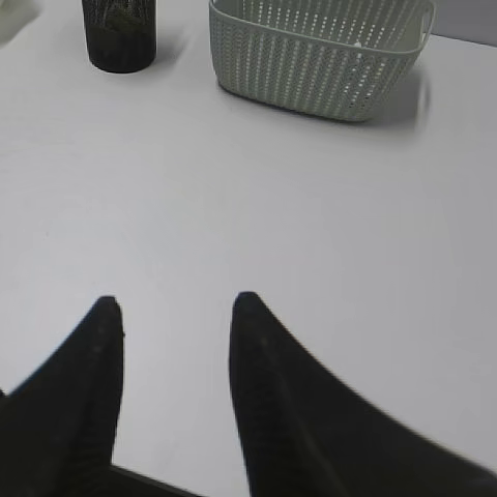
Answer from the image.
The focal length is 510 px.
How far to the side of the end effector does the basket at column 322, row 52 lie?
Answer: Right by 5.2 inches
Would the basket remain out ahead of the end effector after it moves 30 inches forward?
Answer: No
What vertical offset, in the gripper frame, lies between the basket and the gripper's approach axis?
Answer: Up by 1.2 inches
